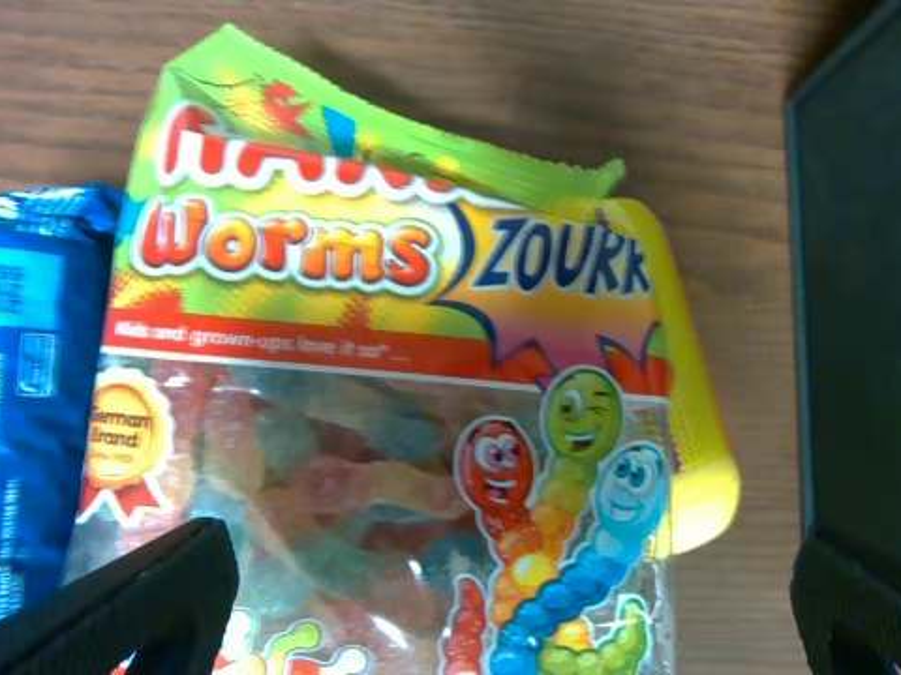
In a straight line, how far is the blue snack packet at (6, 261) from the fingertips? Reply in plain English.
Right now, the blue snack packet at (6, 261) is 12.5 centimeters from the gripper tips.
